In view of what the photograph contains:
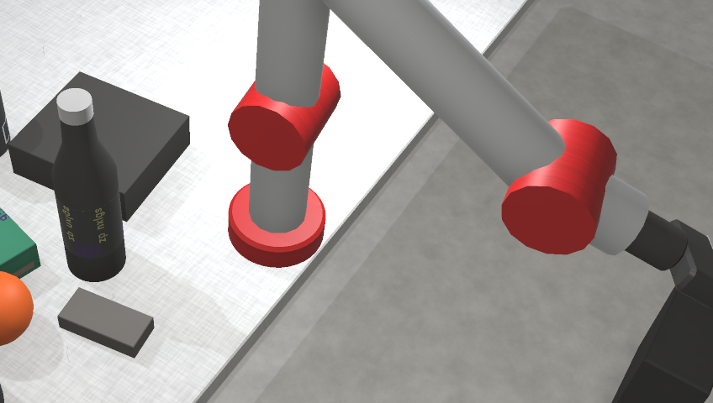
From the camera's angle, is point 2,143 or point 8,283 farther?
point 2,143

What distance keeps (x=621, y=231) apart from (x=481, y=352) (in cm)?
132.8

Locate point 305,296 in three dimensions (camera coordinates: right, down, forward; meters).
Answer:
(-0.111, 0.207, 2.179)

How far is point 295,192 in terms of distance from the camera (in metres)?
1.015

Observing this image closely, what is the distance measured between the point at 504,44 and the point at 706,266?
6.619 ft

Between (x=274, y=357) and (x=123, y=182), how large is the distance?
1.069 m

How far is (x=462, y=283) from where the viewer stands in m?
2.250

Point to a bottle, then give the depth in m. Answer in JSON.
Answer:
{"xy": [87, 193], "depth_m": 0.929}

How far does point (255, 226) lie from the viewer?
1.059 metres

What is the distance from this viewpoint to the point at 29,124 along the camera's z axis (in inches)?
43.34

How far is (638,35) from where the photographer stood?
2906 mm

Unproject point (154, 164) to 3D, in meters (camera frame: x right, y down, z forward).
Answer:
(-0.221, -0.040, 1.097)

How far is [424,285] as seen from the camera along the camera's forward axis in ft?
7.333

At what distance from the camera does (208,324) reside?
1015mm

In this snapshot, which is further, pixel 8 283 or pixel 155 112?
pixel 155 112

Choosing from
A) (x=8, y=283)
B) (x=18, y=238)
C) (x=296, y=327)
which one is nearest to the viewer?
(x=8, y=283)

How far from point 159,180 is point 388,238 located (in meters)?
1.223

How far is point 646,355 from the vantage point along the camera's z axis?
1779mm
